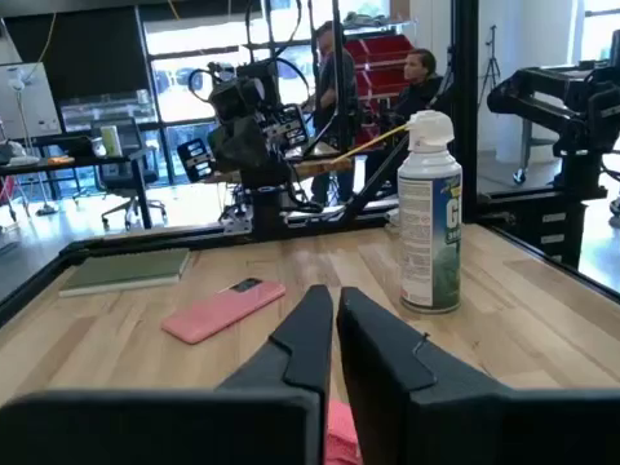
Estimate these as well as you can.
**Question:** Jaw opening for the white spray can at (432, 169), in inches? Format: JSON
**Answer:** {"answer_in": 2.3}

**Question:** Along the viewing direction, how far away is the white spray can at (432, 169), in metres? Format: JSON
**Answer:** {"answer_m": 0.418}

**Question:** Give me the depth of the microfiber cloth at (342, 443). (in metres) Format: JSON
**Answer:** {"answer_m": 0.266}

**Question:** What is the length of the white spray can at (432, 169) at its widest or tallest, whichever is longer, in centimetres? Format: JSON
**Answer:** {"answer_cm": 21.4}

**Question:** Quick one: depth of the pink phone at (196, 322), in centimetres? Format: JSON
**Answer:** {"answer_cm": 49.9}

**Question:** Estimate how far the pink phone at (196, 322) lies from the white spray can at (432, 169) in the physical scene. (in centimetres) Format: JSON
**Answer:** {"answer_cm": 31.6}

